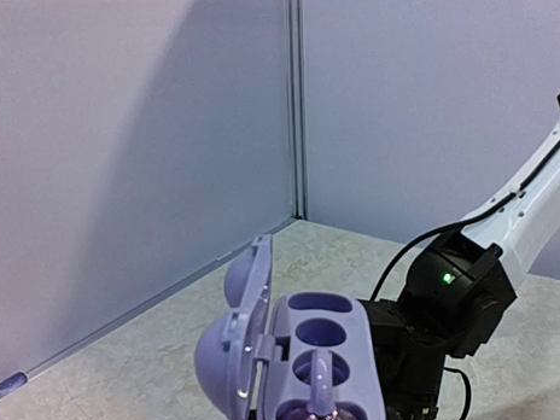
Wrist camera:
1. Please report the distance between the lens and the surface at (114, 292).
67.3 cm.
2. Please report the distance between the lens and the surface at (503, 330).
56.2 cm.
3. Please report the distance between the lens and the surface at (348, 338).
10.0 cm.
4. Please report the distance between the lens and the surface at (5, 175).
48.9 cm.
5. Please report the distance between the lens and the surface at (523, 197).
30.0 cm.
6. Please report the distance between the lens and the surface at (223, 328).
7.9 cm.
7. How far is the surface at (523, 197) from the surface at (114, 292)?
63.8 cm.
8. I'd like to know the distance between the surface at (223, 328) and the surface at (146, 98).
65.4 cm.
